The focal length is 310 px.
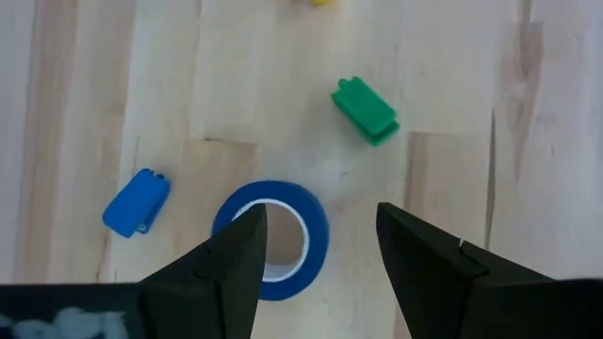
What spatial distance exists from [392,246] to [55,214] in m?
0.222

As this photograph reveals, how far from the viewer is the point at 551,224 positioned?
0.528 ft

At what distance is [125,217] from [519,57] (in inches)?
9.36

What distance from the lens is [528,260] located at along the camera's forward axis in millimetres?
162

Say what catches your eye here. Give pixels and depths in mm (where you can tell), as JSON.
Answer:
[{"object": "blue tape roll", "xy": [270, 239]}, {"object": "small blue stapler", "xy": [136, 201], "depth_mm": 176}, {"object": "small green stapler", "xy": [366, 111], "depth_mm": 160}]

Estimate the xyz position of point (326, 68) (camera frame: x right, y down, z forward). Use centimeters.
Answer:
(1.5, -5.9, 18.1)

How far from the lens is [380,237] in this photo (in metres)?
0.104

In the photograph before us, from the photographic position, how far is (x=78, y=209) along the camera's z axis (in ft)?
0.658

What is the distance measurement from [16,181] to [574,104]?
1.139 feet

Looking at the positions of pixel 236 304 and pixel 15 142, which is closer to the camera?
pixel 236 304

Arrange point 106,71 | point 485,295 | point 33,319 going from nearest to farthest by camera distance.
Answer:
point 33,319
point 485,295
point 106,71

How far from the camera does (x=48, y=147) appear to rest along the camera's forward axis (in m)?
0.205

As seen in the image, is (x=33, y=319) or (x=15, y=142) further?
(x=15, y=142)

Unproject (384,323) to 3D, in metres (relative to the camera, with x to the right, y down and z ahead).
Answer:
(0.047, 0.087, 0.171)

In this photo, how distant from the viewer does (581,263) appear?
15.8cm

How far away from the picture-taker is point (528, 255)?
162 millimetres

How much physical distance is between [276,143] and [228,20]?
0.084m

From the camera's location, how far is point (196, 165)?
0.189 metres
